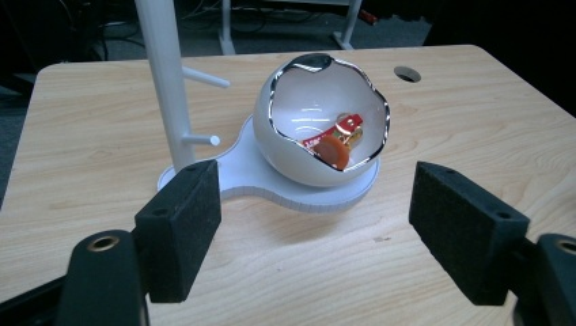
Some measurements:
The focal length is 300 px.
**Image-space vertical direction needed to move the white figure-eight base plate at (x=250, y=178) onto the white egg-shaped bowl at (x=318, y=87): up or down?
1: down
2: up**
2

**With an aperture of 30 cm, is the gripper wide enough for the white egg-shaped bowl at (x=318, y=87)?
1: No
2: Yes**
2

